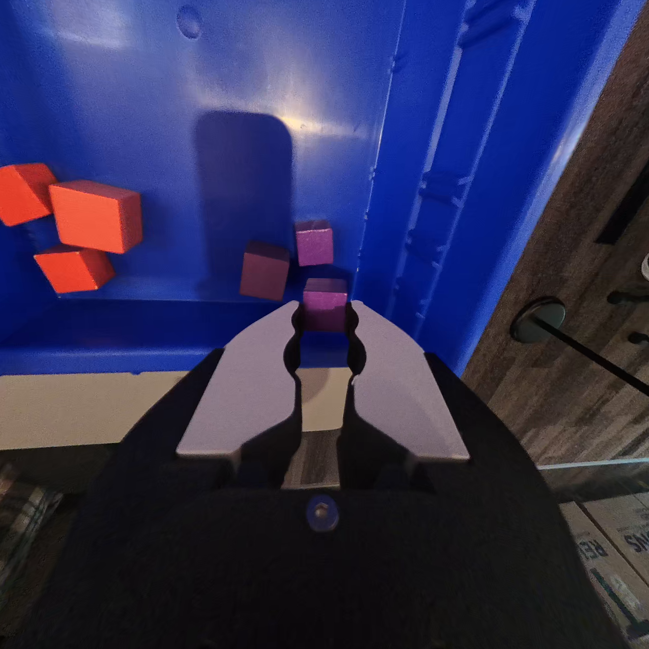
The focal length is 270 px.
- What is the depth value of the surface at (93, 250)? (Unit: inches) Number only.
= 5.7
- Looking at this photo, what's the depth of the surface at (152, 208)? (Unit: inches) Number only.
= 5.8
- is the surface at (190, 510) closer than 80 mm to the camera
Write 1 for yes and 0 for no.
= 1
